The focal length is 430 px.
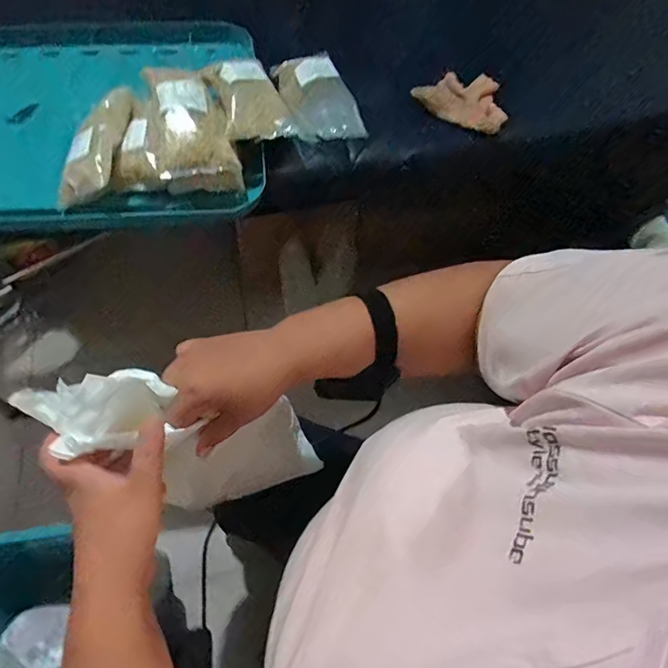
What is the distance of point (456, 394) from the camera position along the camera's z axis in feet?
1.524

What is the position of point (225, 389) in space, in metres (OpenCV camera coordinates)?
(-0.096, 0.050, 0.371)

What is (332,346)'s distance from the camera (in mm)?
385

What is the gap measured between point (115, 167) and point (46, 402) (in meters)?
0.308

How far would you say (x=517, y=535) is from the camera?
0.220 metres

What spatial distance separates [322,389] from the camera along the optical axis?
0.453 metres

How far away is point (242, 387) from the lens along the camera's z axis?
0.377 meters

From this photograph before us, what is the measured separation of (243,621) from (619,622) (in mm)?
833

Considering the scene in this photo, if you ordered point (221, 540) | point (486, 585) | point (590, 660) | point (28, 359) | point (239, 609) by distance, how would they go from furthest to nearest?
1. point (28, 359)
2. point (221, 540)
3. point (239, 609)
4. point (486, 585)
5. point (590, 660)

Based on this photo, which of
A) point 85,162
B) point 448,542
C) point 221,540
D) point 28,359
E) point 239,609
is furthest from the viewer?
point 28,359

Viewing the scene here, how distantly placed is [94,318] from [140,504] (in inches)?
40.46

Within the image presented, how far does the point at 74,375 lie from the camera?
1.159 meters

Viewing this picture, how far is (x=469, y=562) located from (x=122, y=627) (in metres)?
0.218

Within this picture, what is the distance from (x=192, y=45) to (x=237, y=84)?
0.191 meters

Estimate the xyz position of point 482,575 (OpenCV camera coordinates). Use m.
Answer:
(0.075, 0.124, 0.223)

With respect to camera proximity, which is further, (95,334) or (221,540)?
(95,334)

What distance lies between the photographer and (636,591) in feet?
0.562

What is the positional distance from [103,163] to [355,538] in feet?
1.520

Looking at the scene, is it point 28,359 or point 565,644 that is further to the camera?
point 28,359

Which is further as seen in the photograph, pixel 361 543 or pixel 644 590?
pixel 361 543

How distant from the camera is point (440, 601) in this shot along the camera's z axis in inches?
9.17

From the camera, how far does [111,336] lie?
47.01 inches

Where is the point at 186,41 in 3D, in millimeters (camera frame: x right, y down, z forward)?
(-225, -437, 664)
